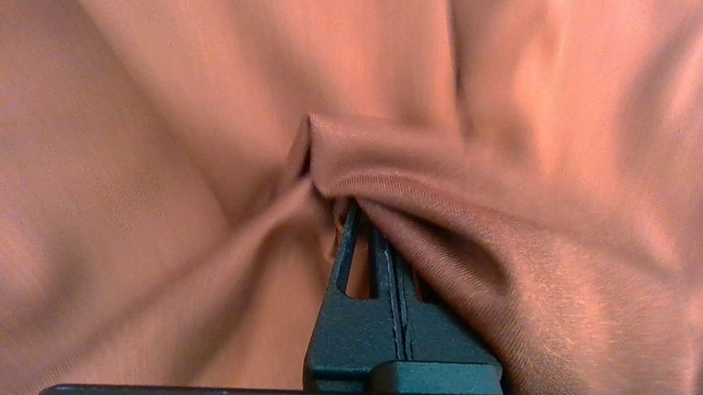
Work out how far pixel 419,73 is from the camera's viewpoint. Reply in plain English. Pixel 419,73 sits about 5.7 inches away.
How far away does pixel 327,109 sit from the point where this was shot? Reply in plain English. Pixel 327,109 sits about 5.4 inches away.
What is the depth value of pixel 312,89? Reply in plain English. Pixel 312,89 sits about 5.3 inches away.
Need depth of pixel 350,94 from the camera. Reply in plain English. It's about 5.5 inches away.
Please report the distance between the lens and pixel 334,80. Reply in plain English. It's 5.4 inches away.
